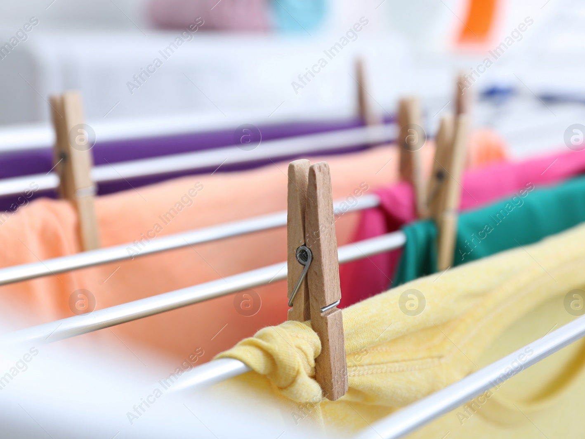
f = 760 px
Please tell me the depth of the wooden clothespin at column 316, row 270 as seen from the camera. [cm] Return JSON.
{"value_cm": 22.7}

Need to know how long the wooden clothespin at column 316, row 270 is before moving on. [cm] Return JSON.
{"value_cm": 7.3}

I want to know how far the wooden clothespin at column 316, row 270 is from the clothespin metal spring at column 303, row 261. [cm] Return JSON.
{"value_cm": 0.5}

